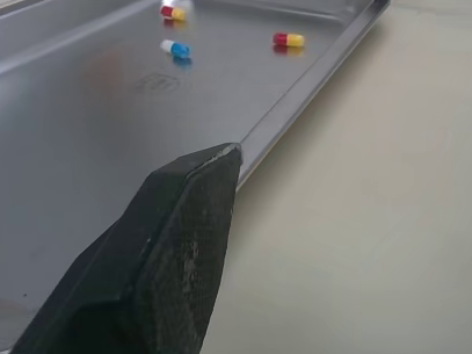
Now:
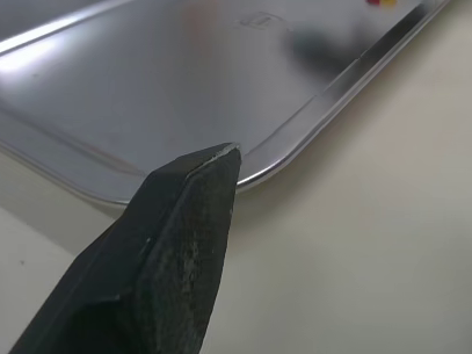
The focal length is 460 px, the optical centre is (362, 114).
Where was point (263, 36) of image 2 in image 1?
[162, 99]
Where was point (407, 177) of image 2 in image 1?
[326, 243]
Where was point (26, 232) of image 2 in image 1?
out of view
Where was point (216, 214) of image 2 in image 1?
on the gripper
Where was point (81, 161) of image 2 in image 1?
out of view
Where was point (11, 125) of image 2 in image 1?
out of view
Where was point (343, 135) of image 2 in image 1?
[253, 203]
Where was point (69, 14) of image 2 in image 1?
out of view
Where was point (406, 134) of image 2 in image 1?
[322, 193]
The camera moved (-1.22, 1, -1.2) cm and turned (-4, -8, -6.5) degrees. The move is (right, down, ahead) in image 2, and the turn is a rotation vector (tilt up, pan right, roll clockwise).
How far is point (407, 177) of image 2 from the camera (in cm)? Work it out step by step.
In image 1: (326, 243)
Lens distortion: small
Without the rotation = (326, 243) rotated by (4, 8, 6.5) degrees = (378, 207)
Parallax in y = 207 - 177 = 30 px
Pixels from centre = 207 - 114 = 93 px
Depth = (focal length · move down - pixels from centre · move ahead) / parallax = (460 · 1 - 93 · (-1.2)) / 30 = (460 - (-111.6)) / 30 = 571.6 / 30 = 19.1 cm
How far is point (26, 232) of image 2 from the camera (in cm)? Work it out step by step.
In image 1: out of view, so can't triangulate
Estimated depth ≈ 14.5 cm
